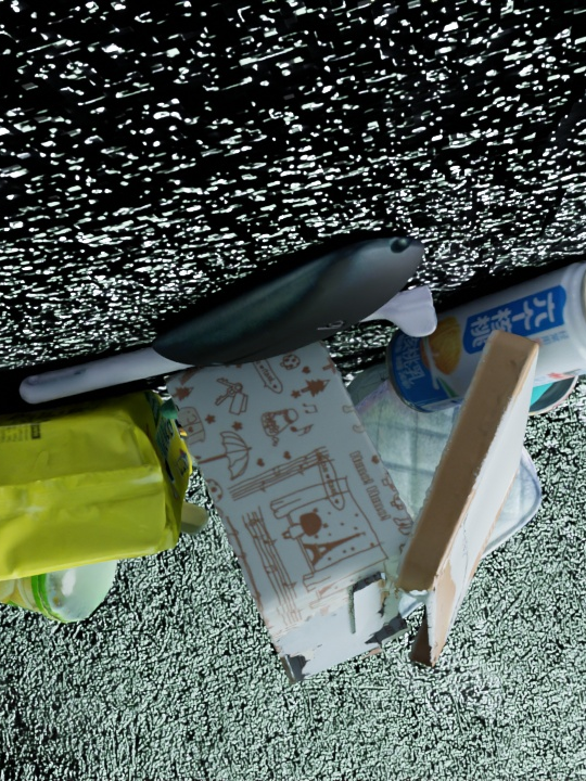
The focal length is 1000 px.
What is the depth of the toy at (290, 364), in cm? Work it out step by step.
Opposite edges: (160, 404), (330, 362)
True size ~ 9.9 cm
Apparent size = sqrt((330 - 160)**2 + (404 - 362)**2) = 175 px
Depth = focal length * true size / apparent size = 1000 * 9.9 / 175 = 56.6 cm
